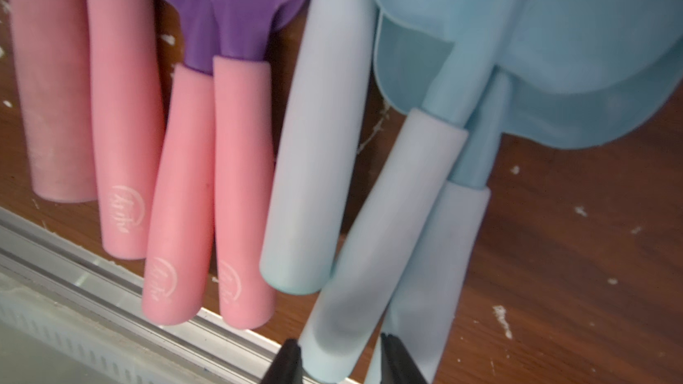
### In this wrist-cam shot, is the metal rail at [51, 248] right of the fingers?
No

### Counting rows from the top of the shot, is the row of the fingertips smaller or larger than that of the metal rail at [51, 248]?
The row number is larger for the fingertips.

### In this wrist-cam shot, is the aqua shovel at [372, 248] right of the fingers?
Yes

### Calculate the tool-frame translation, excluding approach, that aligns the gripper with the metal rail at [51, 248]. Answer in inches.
To line the gripper up with the metal rail at [51, 248] in its own frame, it should move 7.4 in to the left and 1.1 in down.

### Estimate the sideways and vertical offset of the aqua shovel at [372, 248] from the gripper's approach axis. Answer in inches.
Shift 0.6 in to the right and 1.4 in up.

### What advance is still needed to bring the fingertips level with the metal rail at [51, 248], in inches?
Still 3.6 in.

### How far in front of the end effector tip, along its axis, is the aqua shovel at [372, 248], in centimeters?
1.0 cm.

